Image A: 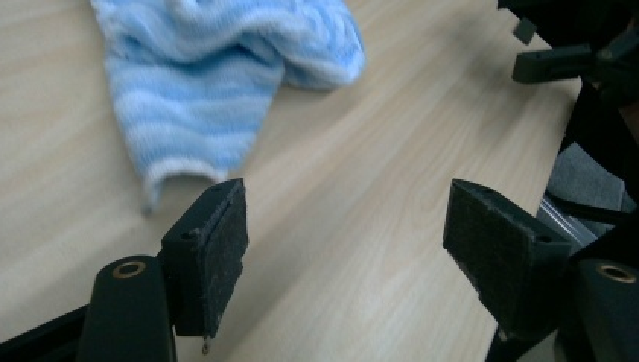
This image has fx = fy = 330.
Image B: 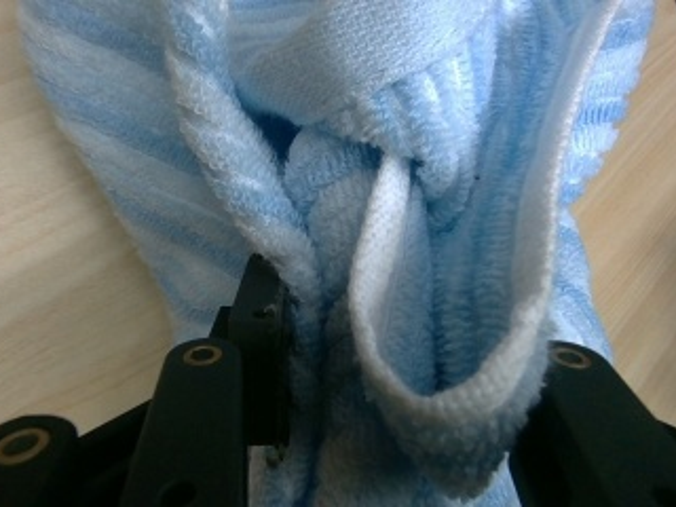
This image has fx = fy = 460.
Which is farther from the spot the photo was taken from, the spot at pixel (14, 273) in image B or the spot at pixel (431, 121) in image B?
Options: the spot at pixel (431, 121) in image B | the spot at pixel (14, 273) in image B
the spot at pixel (14, 273) in image B
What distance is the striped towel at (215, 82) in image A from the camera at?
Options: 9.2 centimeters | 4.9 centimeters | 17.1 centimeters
17.1 centimeters
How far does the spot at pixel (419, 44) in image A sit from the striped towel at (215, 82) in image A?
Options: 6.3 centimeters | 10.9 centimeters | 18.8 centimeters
18.8 centimeters
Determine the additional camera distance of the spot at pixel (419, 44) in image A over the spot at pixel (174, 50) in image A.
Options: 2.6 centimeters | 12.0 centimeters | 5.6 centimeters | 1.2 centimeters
12.0 centimeters
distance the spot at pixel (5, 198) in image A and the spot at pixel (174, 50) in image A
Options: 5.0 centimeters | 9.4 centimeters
9.4 centimeters
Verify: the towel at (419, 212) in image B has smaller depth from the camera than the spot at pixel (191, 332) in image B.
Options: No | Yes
Yes
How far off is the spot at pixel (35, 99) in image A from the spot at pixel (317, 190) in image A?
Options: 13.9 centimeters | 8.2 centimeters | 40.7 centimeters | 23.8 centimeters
13.9 centimeters
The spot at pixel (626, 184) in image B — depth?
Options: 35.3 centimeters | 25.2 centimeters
25.2 centimeters
